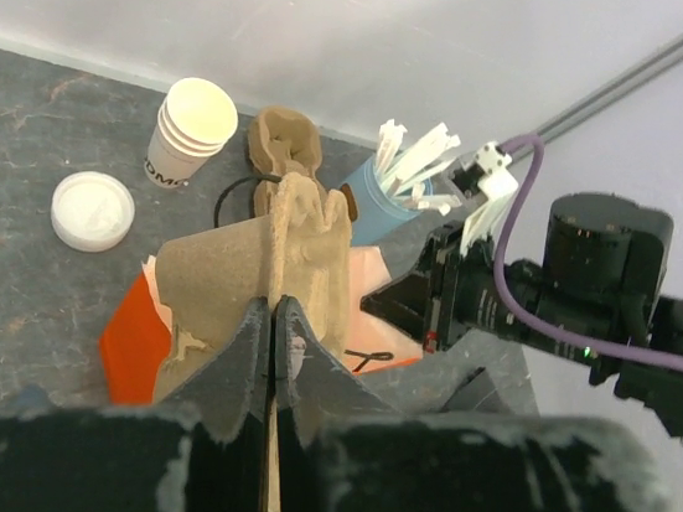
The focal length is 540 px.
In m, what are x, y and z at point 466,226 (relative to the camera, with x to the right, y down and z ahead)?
(0.093, -0.023, 0.419)

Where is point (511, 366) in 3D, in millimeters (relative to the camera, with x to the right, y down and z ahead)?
(295, 194, 987)

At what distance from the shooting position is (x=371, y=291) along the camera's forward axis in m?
0.517

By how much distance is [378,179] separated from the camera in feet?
2.410

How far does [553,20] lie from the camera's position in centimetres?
81.4

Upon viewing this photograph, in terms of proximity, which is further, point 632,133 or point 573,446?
point 632,133

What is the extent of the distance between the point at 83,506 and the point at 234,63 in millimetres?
827

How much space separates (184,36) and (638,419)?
0.895 metres

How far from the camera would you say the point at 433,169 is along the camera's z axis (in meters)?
0.764

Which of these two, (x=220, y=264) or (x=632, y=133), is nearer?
(x=220, y=264)

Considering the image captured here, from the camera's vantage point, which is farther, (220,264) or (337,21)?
(337,21)

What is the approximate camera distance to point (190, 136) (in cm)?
60.0

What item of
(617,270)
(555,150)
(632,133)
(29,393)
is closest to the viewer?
(617,270)

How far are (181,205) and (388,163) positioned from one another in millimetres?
286

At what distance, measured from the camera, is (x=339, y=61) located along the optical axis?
819 mm

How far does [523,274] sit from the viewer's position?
1.352ft

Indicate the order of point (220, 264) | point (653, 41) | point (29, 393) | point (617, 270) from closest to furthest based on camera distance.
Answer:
1. point (220, 264)
2. point (617, 270)
3. point (29, 393)
4. point (653, 41)

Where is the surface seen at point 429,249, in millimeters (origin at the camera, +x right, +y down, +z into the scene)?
(69, -5, 444)

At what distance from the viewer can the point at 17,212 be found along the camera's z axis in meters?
0.585

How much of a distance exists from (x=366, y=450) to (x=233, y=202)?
29.91 inches

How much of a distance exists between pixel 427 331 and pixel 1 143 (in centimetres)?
54.2

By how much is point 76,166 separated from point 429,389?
60.6 cm

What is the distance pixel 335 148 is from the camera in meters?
0.945
